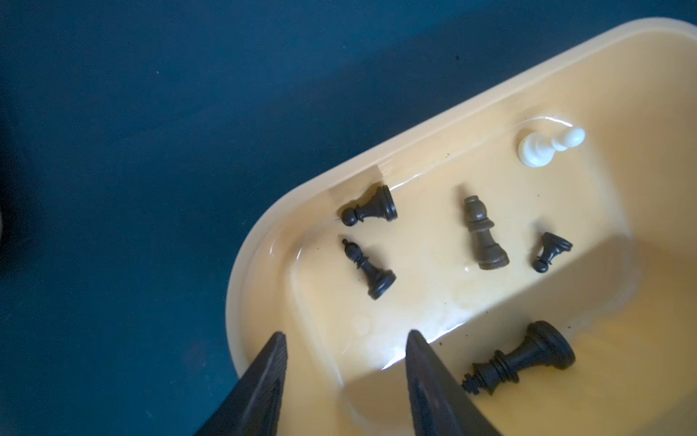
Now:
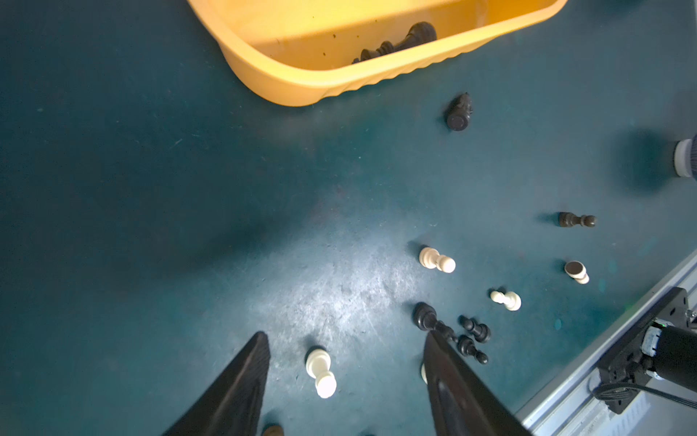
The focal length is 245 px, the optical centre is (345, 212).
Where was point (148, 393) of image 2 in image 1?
out of view
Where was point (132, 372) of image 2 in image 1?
out of view
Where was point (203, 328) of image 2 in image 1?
out of view
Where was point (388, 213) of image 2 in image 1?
out of view
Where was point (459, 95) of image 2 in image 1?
hidden
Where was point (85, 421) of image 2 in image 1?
out of view
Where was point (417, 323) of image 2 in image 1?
out of view
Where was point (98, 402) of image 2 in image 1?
out of view
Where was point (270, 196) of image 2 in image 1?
out of view
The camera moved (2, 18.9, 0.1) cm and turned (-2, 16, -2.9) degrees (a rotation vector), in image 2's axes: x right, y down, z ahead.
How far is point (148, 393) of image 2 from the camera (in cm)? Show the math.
In image 1: out of view, so can't triangulate
Estimated depth ≈ 14.0 cm
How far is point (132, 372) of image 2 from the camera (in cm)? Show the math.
In image 1: out of view, so can't triangulate
Estimated depth ≈ 13.7 cm
